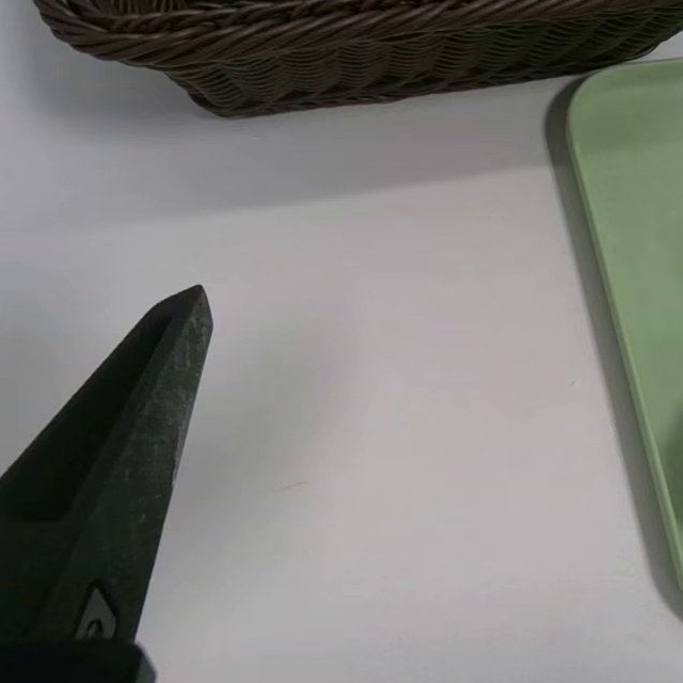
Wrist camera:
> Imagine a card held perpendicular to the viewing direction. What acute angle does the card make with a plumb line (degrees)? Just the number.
73
